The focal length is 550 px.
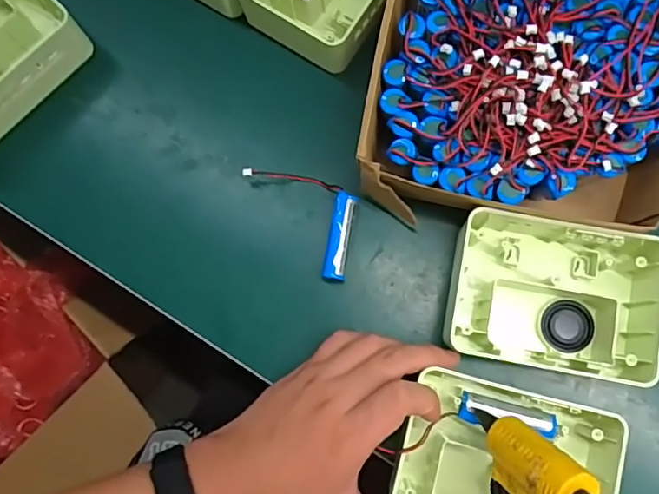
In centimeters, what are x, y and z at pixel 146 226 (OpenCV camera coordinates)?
(-15.4, -1.8, 46.3)

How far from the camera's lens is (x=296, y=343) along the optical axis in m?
0.431

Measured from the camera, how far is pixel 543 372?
1.346ft

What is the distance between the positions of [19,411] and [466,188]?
0.805m

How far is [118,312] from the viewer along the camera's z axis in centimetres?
81.9

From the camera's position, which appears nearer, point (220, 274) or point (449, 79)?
point (449, 79)

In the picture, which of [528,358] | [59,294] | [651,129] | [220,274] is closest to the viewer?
[651,129]

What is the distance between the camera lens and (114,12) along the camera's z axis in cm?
48.7

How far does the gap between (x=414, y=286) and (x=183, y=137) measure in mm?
229

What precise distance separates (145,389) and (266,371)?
713mm

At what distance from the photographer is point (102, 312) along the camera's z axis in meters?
0.831

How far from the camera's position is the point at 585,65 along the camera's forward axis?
370mm

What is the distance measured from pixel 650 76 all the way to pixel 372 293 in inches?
9.81

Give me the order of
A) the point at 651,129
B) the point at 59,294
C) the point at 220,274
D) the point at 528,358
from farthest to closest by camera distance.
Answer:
the point at 59,294 → the point at 220,274 → the point at 528,358 → the point at 651,129

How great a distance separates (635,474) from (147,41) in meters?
0.524

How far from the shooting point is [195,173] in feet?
1.504

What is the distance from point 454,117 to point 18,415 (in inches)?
32.35

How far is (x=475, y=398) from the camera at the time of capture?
390 mm

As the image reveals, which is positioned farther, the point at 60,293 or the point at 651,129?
the point at 60,293

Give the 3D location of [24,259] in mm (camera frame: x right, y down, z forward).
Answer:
(-473, 19, 858)

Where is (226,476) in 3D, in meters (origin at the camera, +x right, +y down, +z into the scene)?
(-0.068, 0.152, 0.364)

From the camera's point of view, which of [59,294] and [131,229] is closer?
[131,229]

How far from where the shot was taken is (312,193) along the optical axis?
1.473 ft
